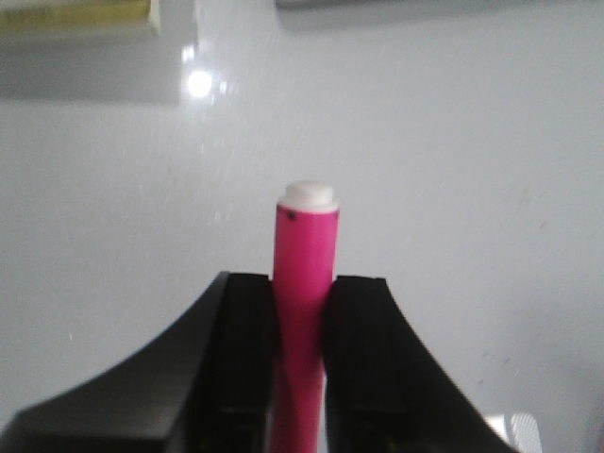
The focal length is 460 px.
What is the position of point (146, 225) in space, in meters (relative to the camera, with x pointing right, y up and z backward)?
(-0.081, -0.010, -0.241)

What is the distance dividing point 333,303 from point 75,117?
205 mm

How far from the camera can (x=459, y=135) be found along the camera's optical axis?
257 mm

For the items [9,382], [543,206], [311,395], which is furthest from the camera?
[543,206]

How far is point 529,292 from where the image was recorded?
0.802 feet

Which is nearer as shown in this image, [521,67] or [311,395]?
[311,395]

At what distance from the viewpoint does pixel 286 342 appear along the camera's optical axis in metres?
0.108

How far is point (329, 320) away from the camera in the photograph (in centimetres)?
10.1

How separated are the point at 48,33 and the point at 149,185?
3.68 inches

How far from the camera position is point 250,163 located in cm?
24.9

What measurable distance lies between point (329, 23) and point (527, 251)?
0.165 meters

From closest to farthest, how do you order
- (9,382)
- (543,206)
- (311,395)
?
(311,395) < (9,382) < (543,206)

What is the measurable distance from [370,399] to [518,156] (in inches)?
8.65

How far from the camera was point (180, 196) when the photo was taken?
0.245 metres

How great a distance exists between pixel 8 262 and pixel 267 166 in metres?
0.139

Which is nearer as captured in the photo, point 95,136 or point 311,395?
point 311,395

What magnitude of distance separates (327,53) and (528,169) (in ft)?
0.419

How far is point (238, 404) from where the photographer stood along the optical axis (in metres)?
0.074

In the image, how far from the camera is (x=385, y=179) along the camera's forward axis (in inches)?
9.89

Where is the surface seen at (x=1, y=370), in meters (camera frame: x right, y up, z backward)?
(-0.147, -0.080, -0.226)

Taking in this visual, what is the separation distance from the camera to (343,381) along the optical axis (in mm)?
78

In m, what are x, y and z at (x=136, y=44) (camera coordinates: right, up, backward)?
(-0.091, 0.088, -0.255)

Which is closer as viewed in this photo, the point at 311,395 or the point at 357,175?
the point at 311,395
